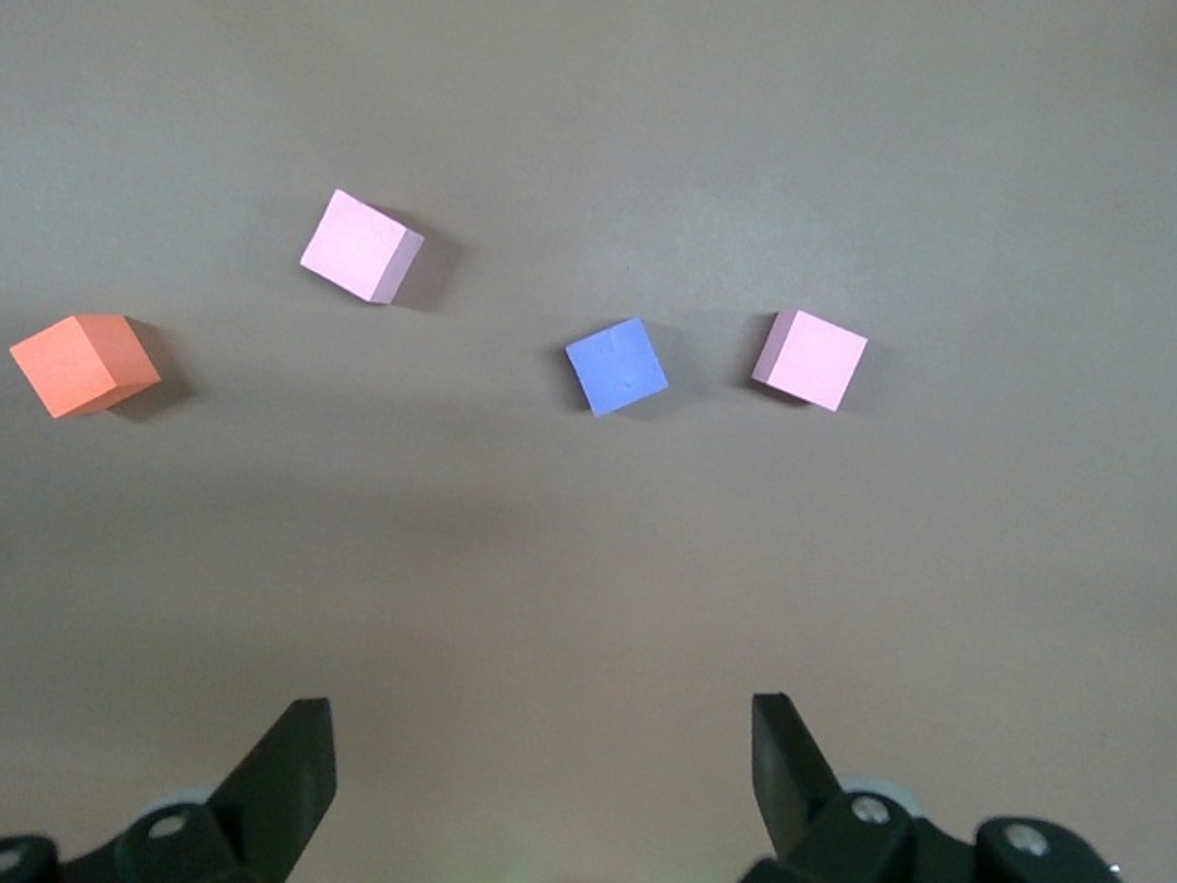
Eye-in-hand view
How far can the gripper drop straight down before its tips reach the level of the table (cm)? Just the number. 44.9
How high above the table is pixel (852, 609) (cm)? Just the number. 0.0
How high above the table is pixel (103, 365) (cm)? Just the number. 6.1
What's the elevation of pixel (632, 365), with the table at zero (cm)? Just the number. 6.0
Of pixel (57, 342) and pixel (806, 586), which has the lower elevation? pixel (806, 586)
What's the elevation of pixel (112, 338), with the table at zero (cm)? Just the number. 3.1
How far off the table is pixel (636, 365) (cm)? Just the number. 6.0
